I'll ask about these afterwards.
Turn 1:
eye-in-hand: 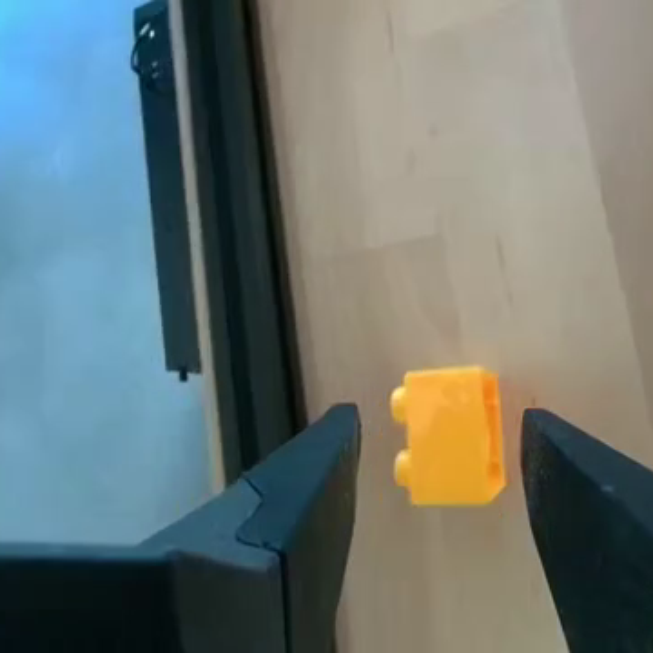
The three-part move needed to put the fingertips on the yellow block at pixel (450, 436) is 0.2 inches to the right, 0.6 inches down and 1.0 inches forward.
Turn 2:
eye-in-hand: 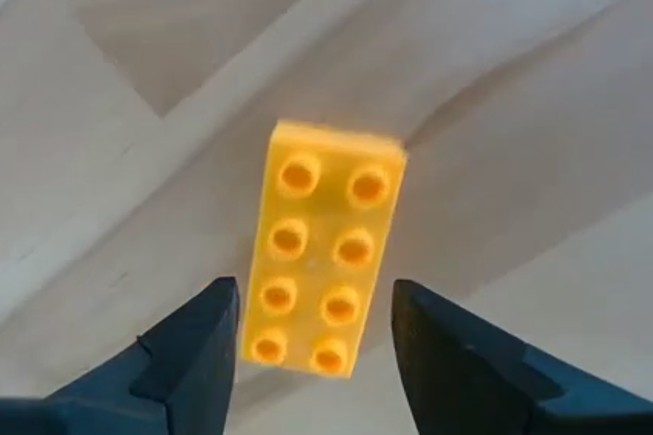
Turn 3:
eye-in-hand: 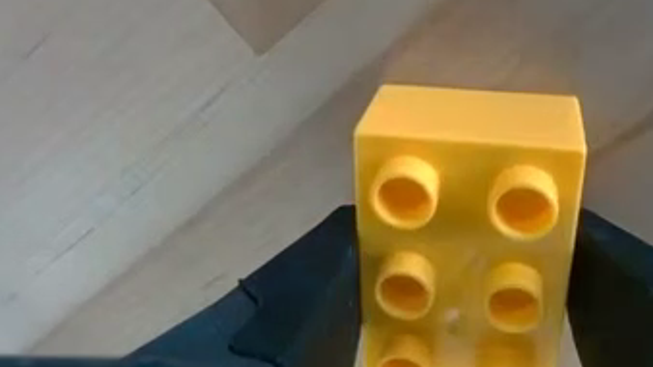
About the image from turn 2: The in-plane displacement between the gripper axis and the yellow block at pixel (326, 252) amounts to 0.2 inches to the right and 0.3 inches up.
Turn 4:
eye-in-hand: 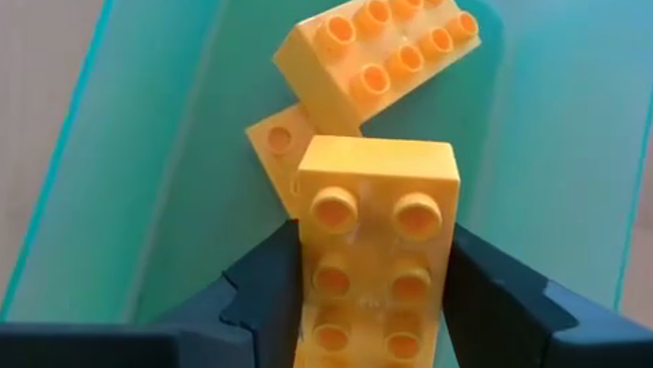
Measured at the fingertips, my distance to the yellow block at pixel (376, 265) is 0.7 inches.
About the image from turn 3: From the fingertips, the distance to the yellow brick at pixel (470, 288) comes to 0.8 inches.
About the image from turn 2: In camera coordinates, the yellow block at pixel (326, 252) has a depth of 4.7 inches.
